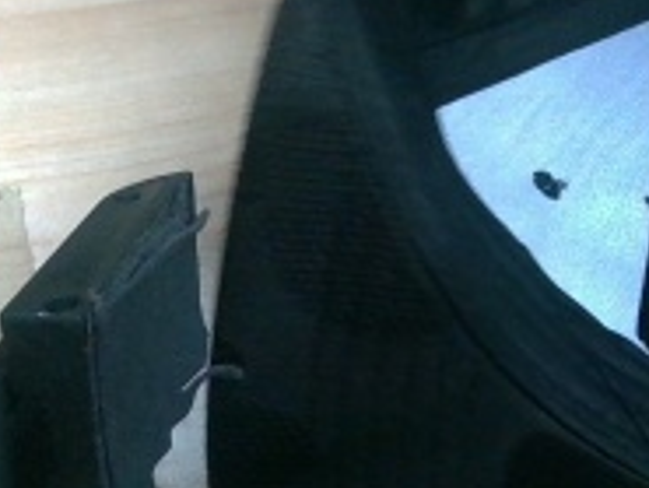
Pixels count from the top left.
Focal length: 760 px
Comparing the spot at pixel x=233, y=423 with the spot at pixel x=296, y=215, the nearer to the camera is the spot at pixel x=233, y=423.
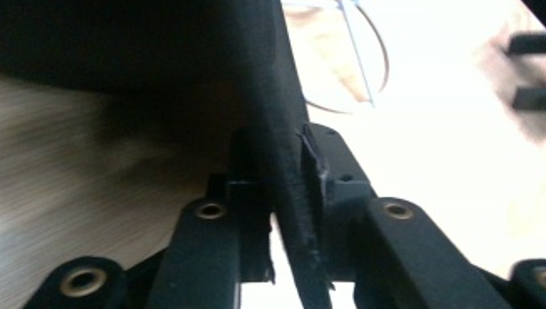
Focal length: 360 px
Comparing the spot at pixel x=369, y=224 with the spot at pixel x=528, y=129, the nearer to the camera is the spot at pixel x=369, y=224.
